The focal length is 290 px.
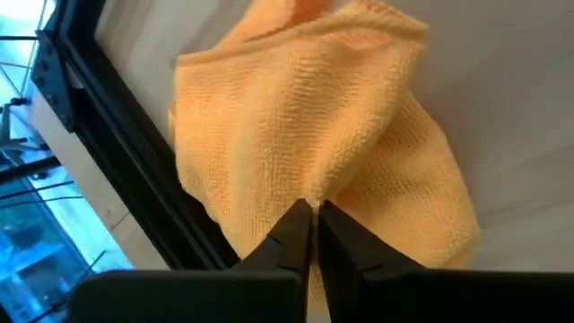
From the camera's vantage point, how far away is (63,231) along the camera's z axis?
270.2 centimetres

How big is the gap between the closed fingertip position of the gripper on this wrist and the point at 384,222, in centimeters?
3.5

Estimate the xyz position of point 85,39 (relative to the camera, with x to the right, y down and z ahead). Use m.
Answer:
(-0.164, -0.100, 0.231)

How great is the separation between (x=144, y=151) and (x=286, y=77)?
17.0cm

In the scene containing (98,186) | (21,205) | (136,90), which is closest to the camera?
(136,90)

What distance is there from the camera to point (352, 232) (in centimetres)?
7.6

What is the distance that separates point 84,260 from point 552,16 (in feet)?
11.287

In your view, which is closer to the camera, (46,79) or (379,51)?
(379,51)

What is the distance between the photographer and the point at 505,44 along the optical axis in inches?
4.48

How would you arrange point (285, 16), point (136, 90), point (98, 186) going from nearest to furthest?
1. point (285, 16)
2. point (136, 90)
3. point (98, 186)

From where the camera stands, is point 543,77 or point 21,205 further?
point 21,205

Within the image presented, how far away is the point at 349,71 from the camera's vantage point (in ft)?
0.363

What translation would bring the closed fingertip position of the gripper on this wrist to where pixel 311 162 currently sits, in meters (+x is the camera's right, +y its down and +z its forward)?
(-0.001, -0.020, 0.005)

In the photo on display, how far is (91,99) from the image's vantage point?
236 millimetres

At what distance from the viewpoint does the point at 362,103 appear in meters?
0.107

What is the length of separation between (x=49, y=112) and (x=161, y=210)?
175 mm

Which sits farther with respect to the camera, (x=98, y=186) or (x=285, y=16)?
(x=98, y=186)

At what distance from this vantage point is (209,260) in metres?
0.243

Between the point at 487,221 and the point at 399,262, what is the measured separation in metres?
0.106

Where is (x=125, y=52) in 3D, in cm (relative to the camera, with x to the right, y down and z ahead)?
(-12.7, -8.7, 22.4)

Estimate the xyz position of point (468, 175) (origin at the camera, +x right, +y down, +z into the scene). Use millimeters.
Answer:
(85, 5, 136)

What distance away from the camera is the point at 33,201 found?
8.646 feet

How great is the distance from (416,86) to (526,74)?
0.041 m

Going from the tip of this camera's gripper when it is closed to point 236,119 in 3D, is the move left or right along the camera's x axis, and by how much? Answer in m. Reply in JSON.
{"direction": "left", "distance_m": 0.035}

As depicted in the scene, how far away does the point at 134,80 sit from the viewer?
9.05 inches

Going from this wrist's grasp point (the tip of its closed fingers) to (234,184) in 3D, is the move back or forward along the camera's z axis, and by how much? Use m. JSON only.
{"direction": "forward", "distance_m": 0.026}

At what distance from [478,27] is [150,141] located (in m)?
0.228
